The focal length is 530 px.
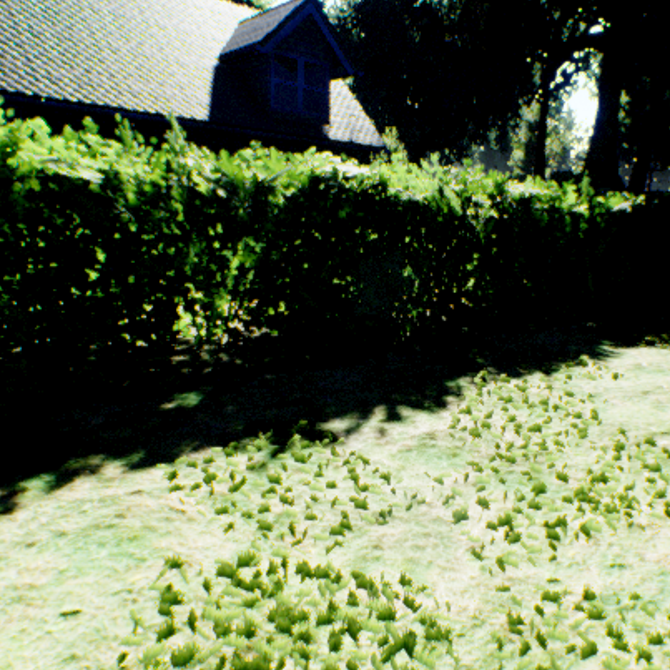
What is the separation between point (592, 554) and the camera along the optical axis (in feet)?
10.5

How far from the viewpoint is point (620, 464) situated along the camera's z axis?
4170mm

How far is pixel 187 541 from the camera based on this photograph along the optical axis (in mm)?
3165

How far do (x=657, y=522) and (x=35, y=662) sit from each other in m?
3.74

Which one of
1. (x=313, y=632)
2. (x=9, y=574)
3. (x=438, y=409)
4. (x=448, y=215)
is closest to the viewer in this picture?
(x=313, y=632)

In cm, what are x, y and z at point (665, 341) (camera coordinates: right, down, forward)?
(542, 11, 807)

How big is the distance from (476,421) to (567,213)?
229 inches

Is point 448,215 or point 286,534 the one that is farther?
point 448,215

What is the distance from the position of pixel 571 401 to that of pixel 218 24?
1809cm

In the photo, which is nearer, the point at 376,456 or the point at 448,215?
the point at 376,456

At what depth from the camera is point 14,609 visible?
2.61 metres

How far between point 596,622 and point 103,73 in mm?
15769

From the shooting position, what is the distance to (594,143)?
38897mm

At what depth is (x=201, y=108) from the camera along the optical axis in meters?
15.3

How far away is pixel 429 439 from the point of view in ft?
15.3

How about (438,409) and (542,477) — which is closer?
(542,477)

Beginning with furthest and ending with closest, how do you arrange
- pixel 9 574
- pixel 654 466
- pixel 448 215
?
pixel 448 215 → pixel 654 466 → pixel 9 574

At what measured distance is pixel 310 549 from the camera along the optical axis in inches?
129

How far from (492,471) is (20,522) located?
10.8 ft

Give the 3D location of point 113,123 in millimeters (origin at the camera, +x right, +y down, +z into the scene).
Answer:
(-5124, -4927, 14160)

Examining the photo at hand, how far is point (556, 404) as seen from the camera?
512 cm

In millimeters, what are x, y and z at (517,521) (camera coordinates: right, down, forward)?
(1331, 1355, 3593)

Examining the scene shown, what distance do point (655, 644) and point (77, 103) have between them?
48.7 feet
